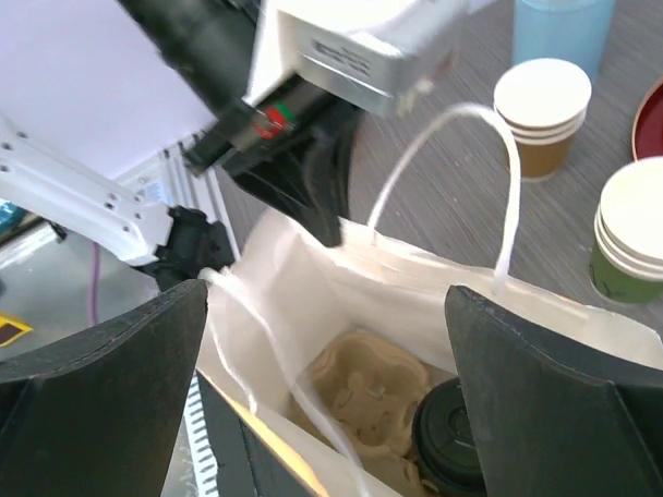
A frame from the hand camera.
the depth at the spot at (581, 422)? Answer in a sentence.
From the viewpoint of this photo, the spot at (581, 422) is 0.069 m away.
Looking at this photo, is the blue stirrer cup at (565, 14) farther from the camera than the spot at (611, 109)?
No
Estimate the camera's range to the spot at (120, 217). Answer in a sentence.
In camera coordinates, the spot at (120, 217) has a depth of 0.412 m.
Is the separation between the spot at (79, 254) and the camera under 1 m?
Yes
